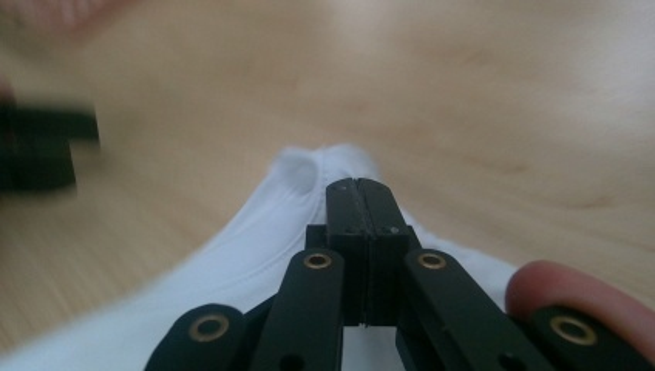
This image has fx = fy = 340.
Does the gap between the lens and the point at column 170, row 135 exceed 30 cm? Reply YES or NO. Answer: NO
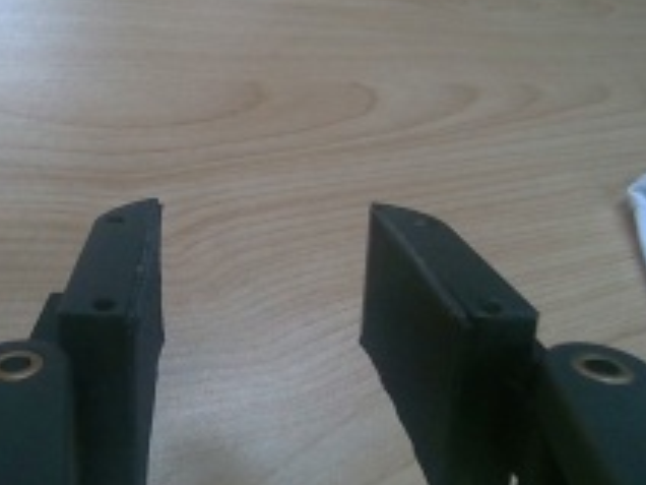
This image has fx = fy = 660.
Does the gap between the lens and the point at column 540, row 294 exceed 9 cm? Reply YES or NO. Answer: YES
